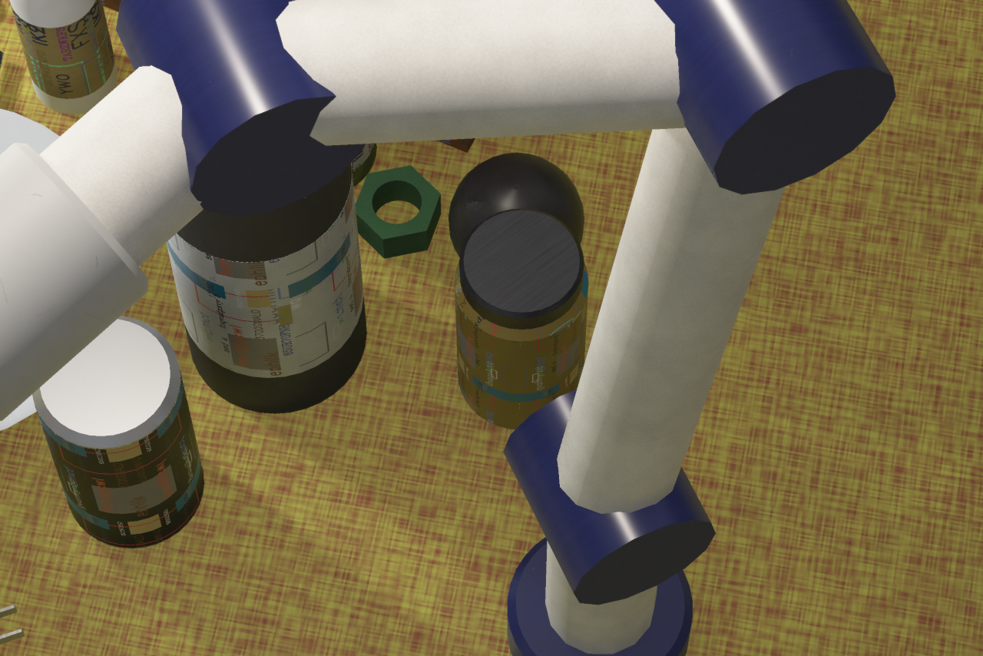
> Could you estimate how far the spot at (693, 168) is from the camera?
0.96 m.
> distance camera the can at (124, 437)
1.27 m.
> What is the direct line distance between the spot at (185, 419) and the can at (124, 437)?
0.05 m.
> How far does the nut at (394, 190) sit from the jar at (519, 315)?
0.18 m.
